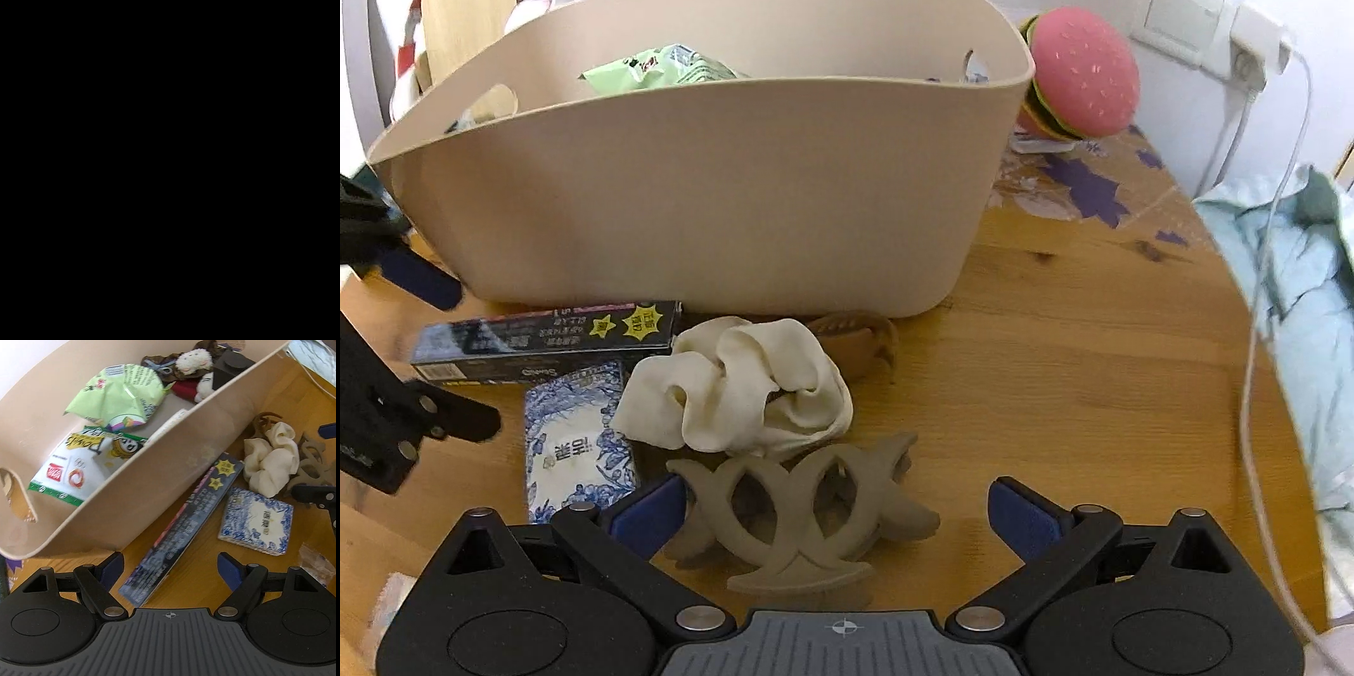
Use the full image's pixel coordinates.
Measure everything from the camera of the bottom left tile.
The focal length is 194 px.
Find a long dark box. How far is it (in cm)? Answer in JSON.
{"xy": [182, 526], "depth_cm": 16.3}
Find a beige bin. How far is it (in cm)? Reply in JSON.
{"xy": [161, 484], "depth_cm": 11.9}
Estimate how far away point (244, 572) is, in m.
0.10
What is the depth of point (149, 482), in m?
0.10
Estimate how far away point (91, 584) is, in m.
0.08
